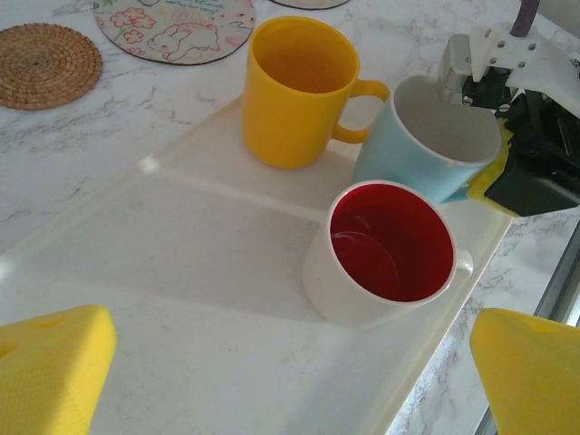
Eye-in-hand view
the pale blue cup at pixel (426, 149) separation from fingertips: 7 in
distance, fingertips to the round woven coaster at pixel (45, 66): 14 in
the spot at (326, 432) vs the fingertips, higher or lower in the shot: lower
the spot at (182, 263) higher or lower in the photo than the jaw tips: higher
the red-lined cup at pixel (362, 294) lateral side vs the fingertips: right
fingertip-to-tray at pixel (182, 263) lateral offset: 3 in left
